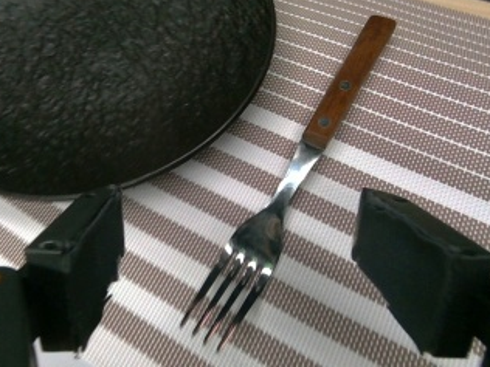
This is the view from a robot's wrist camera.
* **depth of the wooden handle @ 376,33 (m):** 0.189
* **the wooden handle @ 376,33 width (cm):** 1.4
